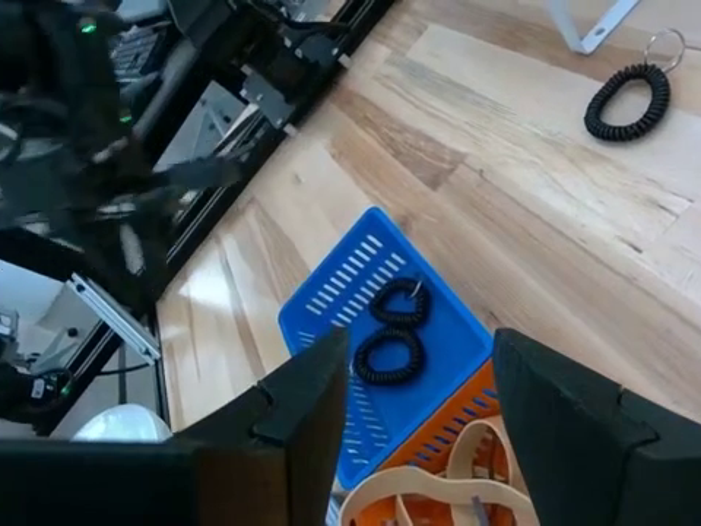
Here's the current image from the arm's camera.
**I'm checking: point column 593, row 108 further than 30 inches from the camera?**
No

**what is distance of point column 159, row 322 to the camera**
25.4 inches

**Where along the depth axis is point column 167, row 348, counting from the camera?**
23.4 inches

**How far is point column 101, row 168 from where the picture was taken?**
12.7 inches

